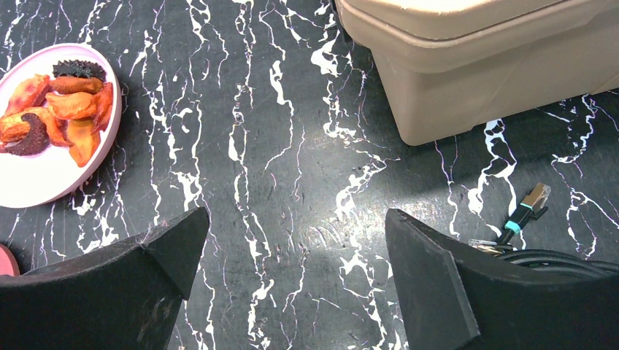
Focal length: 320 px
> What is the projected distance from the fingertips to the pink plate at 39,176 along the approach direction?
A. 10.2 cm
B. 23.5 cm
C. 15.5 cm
C
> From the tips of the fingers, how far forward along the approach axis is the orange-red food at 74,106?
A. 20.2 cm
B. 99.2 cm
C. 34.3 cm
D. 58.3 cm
A
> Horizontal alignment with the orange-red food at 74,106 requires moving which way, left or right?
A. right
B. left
B
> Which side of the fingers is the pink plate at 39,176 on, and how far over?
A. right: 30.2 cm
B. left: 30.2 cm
B
